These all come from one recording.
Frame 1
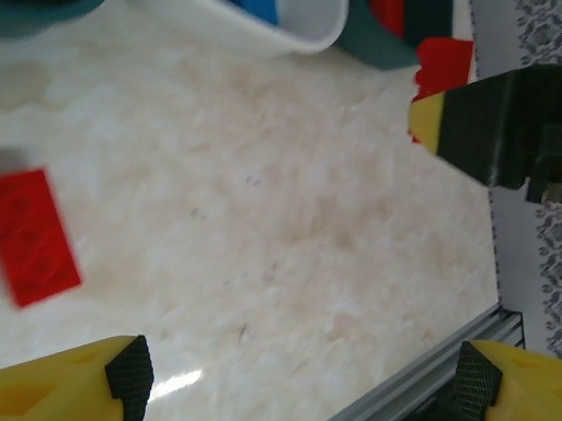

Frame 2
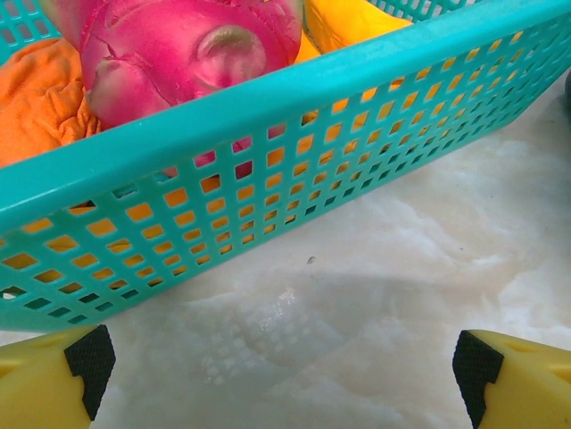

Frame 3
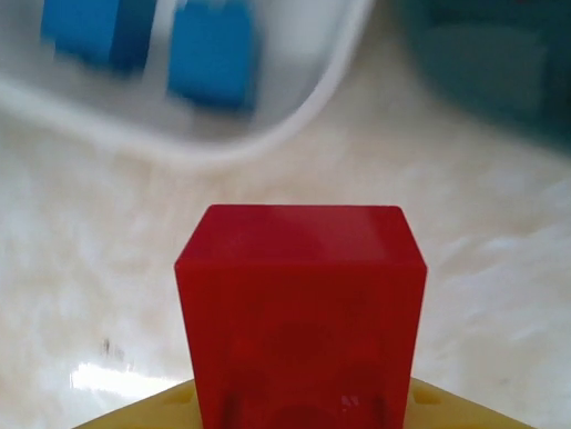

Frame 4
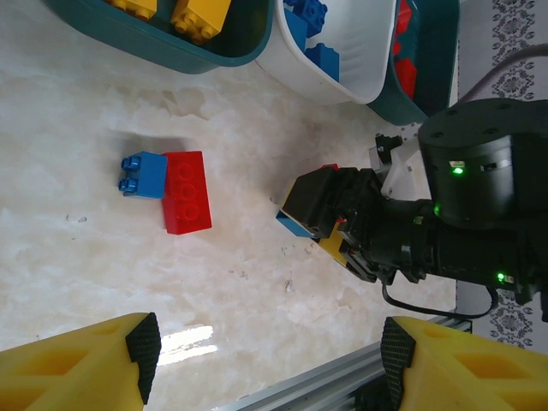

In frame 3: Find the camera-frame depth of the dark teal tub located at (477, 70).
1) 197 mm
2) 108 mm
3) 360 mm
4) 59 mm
1) 197 mm
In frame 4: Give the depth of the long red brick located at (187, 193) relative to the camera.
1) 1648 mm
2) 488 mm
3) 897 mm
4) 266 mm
4) 266 mm
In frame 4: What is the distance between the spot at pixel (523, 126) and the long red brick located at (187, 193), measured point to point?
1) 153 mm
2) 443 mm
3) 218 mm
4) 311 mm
3) 218 mm
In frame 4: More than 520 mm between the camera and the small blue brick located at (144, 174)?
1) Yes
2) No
2) No
